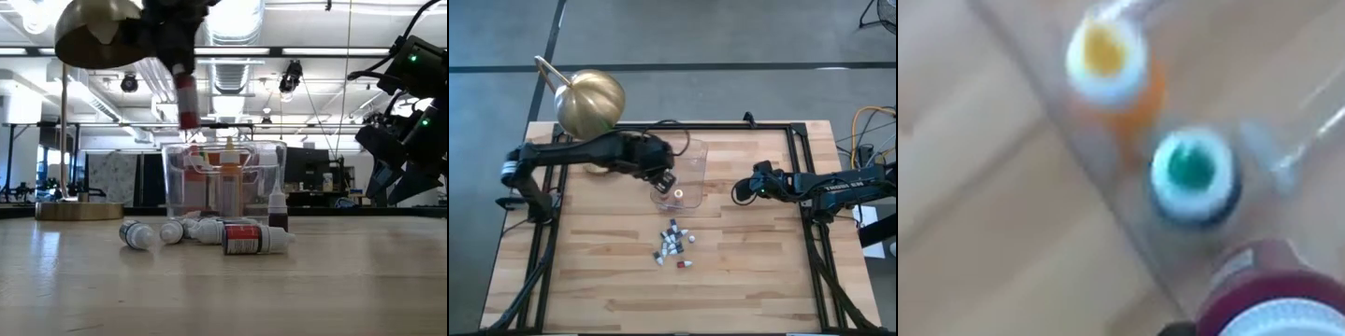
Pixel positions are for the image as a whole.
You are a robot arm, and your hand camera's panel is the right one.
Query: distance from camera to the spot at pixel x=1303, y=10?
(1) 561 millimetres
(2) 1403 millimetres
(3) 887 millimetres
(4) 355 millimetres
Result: 4
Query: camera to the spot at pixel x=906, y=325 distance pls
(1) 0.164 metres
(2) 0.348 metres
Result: 2
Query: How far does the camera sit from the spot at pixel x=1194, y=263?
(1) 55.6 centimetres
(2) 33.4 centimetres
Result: 2
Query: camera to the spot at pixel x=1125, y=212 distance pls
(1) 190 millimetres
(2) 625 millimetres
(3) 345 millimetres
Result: 3
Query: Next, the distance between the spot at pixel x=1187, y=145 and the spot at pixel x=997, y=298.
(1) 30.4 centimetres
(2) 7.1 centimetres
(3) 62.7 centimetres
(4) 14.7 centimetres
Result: 4
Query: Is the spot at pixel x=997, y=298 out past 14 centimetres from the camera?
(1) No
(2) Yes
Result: 2
